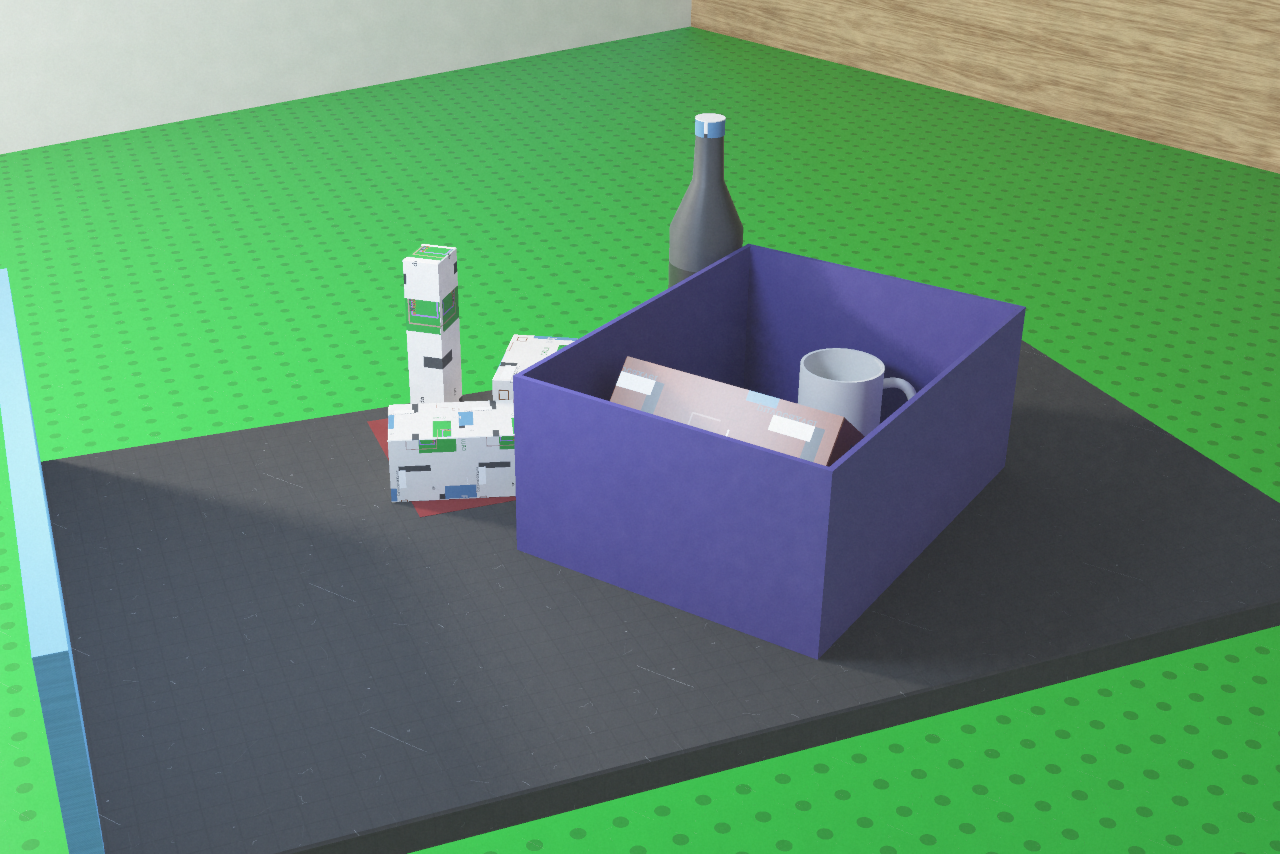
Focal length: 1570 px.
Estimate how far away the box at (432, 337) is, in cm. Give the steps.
Physical size ≈ 15.3 cm
Edges: (429, 245), (435, 402)
Apparent size = √((435 - 429)² + (402 - 245)²) = 157 px
Depth = focal length × physical size / apparent size = 1570 × 15.3 / 157 = 153.0 cm
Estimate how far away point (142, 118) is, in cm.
490.2
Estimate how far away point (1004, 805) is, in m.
2.093
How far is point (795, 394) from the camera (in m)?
1.655
